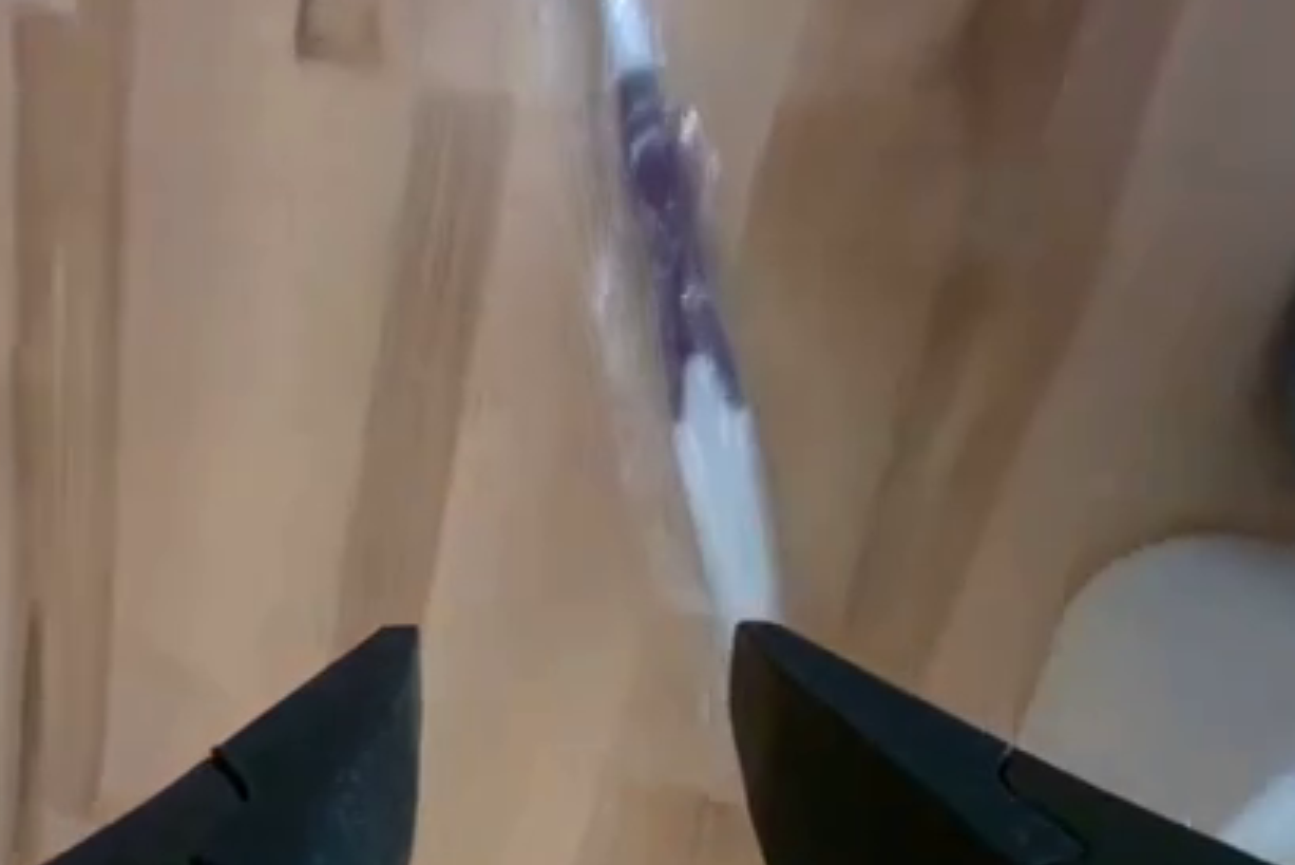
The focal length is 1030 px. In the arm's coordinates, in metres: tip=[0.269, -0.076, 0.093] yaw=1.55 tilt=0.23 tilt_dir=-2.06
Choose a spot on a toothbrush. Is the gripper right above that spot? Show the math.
Toothbrush: at (720, 473)
Where the gripper would land: (656, 474)
Offset right in the image ≈ 0.012 m
Offset up in the image ≈ 0.001 m
Image right, in the arm's axes = (cos(yaw), sin(yaw)) = (cos(1.55), sin(1.55)) = (0.021, 1.000)
Image up, in the arm's axes = (-sin(yaw), cos(yaw)) = (-1.000, 0.021)
Move = offset right × image right + offset up × image up = 0.012 × (0.021, 1.000) + 0.001 × (-1.000, 0.021) = (-0.001, 0.012) m
New position = tip + move = (0.269, -0.076) + (-0.001, 0.012) = (0.268, -0.064) m
Distance to move = √((-0.001)² + 0.012²) = 0.012 m
Lined up (within 0.02 m)? 0.012 < 0.02, so yes
